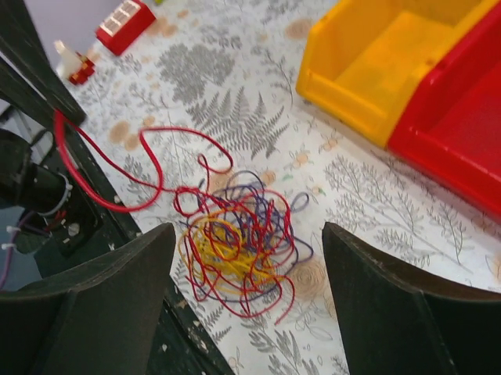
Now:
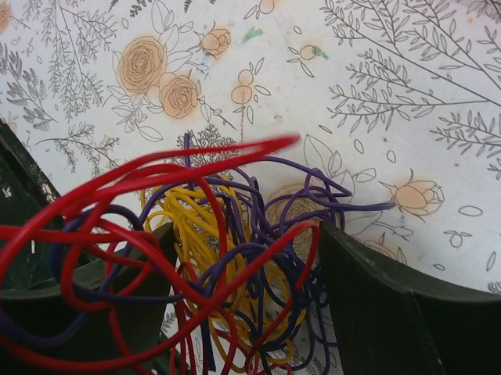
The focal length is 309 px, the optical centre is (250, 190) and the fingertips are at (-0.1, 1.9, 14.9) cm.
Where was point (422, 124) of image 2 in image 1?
[370, 233]
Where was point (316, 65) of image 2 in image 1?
[320, 197]
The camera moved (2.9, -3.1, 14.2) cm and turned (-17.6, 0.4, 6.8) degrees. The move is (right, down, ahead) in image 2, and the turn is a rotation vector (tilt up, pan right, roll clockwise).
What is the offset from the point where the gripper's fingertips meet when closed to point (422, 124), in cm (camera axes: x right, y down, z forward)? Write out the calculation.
Match in image 1: (370, 233)
Lens distortion: small
Corrected for the turn = (370, 233) rotated by (17.6, -0.4, -6.8) degrees = (367, 123)
Parallax in x = 367 - 422 = -55 px
Pixels from centre = 367 - 250 = 117 px
Depth = (focal length × move right - pixels from centre × move ahead) / parallax = (309 × 2.9 - 117 × 14.2) / (-55) = (896.1 - 1661.4) / (-55) = -765.3 / (-55) = 13.9 cm
Right of the camera = (x - centre x) × depth / focal length = (422 - 250) × 13.9 / 309 = 7.7 cm
Down from the camera = (y - centre y) × depth / focal length = (124 - 190) × 13.9 / 309 = -3.0 cm
Offset = (right, down, depth) - fingertips = (7.7, -3.0, 13.9) - (-0.1, 1.9, 14.9) = (7.8, -4.9, -1.0) cm
Would closing now pinch that exact spot? no
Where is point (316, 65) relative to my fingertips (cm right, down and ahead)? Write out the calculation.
Match in image 1: (320, 197)
Lens distortion: small, but the shift is too small to rely on once the turn is undone
Depth by eye ≈ 15.9 cm
Right of the camera = (x - centre x) × depth / focal length = (316 - 250) × 15.9 / 309 = 3.4 cm
Down from the camera = (y - centre y) × depth / focal length = (65 - 190) × 15.9 / 309 = -6.4 cm
Offset = (right, down, depth) - fingertips = (3.4, -6.4, 15.9) - (-0.1, 1.9, 14.9) = (3.5, -8.3, 1.0) cm
Would closing now pinch that exact spot? no
